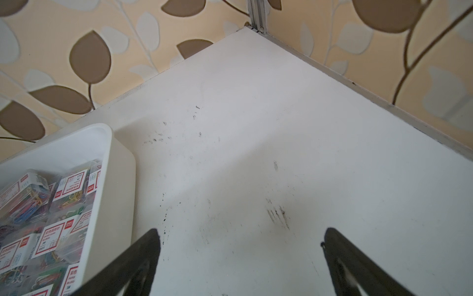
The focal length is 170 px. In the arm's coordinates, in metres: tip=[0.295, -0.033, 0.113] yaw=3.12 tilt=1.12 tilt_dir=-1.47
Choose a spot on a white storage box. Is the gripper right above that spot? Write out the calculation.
White storage box: pixel (89, 144)
Spot straight below the gripper: (265, 257)
Error right in the image ~ -0.275 m
Error up in the image ~ 0.147 m
Image right, in the arm's axes = (cos(yaw), sin(yaw)) = (cos(3.12), sin(3.12)) = (-1.000, 0.022)
Image up, in the arm's axes = (-sin(yaw), cos(yaw)) = (-0.022, -1.000)
Move = error right * image right + error up * image up = -0.275 * (-1.000, 0.022) + 0.147 * (-0.022, -1.000) = (0.272, -0.153) m
Target = tip + move = (0.295, -0.033) + (0.272, -0.153) = (0.567, -0.186) m
Length of the move = sqrt(0.272**2 + (-0.153)**2) = 0.312 m
Lined up (within 0.02 m)? 0.312 >= 0.02, so no
